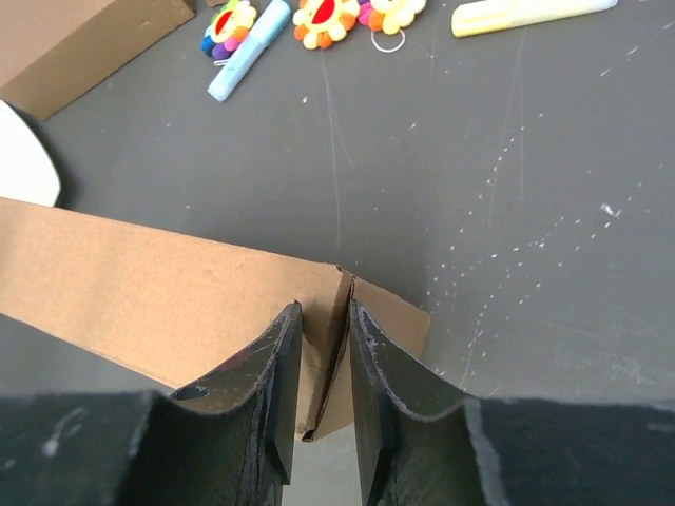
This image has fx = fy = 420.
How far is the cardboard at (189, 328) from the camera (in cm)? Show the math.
Actual size: about 6.0 cm
Edge pixels: (167, 384), (223, 244)
Apparent size = sqrt((223 - 167)^2 + (384 - 244)^2) = 151 px
Distance from the camera = focal length * actual size / apparent size = 420 * 6.0 / 151 = 16.7 cm
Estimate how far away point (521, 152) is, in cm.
31.4
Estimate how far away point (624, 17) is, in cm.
30.5
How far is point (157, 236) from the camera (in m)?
0.19
